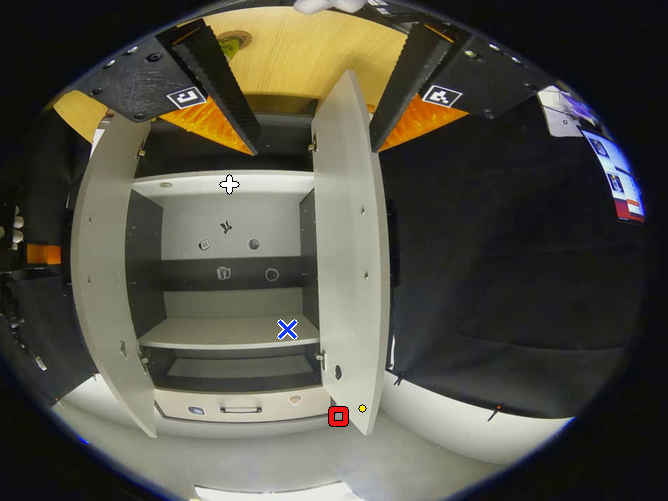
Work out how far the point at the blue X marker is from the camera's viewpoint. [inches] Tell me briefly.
23.0 in from the camera.

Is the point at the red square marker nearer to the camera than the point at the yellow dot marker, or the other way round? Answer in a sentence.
The point at the yellow dot marker sits closer.

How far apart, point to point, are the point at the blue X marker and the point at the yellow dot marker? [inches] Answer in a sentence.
It's about 13.7 in.

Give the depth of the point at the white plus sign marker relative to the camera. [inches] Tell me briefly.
Depth: 19.7 in.

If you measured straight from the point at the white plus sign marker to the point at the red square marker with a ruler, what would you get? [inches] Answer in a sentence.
My estimate is 90.2 in.

